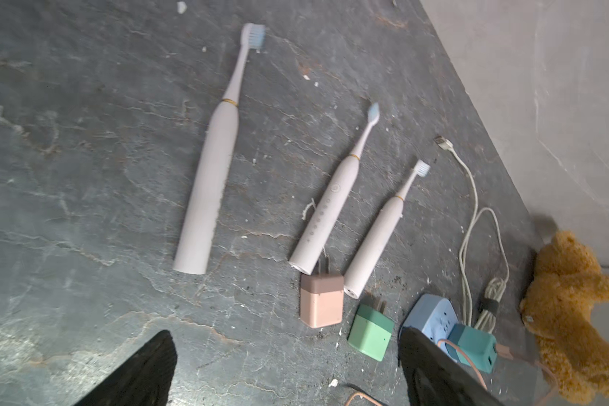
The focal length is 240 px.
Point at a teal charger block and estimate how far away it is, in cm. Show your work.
Location: (371, 330)
Edges: (352, 325), (390, 339)
Size in pixels = sqrt((390 - 352)^2 + (339 - 325)^2) = 40 px
Actual size: about 4.5 cm
Distance from the camera = focal length * actual size / size in pixels = 240 * 4.5 / 40 = 27.0 cm
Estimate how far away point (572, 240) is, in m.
0.543
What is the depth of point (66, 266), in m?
0.167
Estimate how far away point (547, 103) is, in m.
0.424
